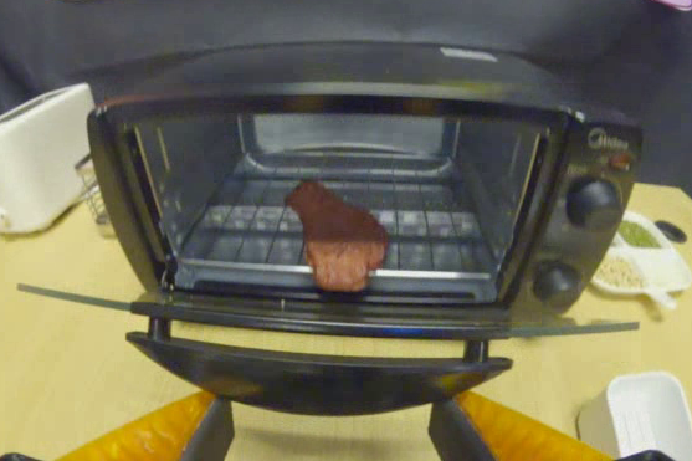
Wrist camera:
Horizontal move in the image needed to bring the black toaster oven at pixel <447, 137> to the white pop-up toaster at pixel <21, 153>: left.
The answer for where the black toaster oven at pixel <447, 137> is vertically in the image relative to the meat at pixel <342, 234> is up.
Measured against the black toaster oven at pixel <447, 137>, the meat at pixel <342, 234> falls to the left in the image.
The meat at pixel <342, 234> is the target; the vertical direction the white pop-up toaster at pixel <21, 153> needs to travel in the image is down.
Against the black toaster oven at pixel <447, 137>, in depth from the camera, the meat at pixel <342, 234> is closer.
